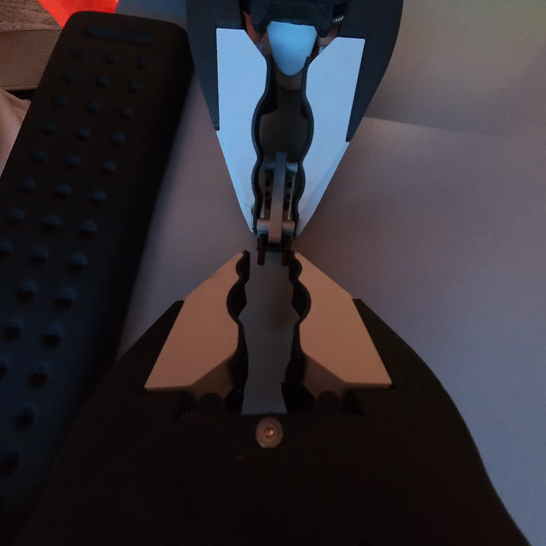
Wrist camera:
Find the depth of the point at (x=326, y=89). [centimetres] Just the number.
11.4
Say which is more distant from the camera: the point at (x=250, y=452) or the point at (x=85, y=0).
point at (x=85, y=0)
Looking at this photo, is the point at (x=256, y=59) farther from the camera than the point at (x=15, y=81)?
Nope
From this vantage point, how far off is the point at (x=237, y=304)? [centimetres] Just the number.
10.4
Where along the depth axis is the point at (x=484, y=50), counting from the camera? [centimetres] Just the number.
19.8
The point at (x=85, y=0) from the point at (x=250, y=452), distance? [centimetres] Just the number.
131.3
